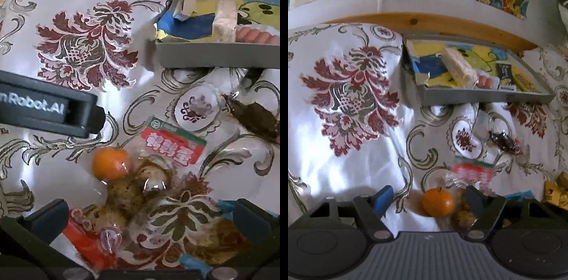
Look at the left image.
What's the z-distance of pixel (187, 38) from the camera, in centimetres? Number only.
34.5

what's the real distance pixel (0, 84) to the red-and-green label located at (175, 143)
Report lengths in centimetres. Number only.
17.9

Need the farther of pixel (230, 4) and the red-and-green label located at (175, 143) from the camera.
pixel (230, 4)

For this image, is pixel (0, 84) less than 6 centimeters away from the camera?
No

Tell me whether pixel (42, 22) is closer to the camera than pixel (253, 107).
No

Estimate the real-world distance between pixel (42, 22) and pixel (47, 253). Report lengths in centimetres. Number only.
35.6

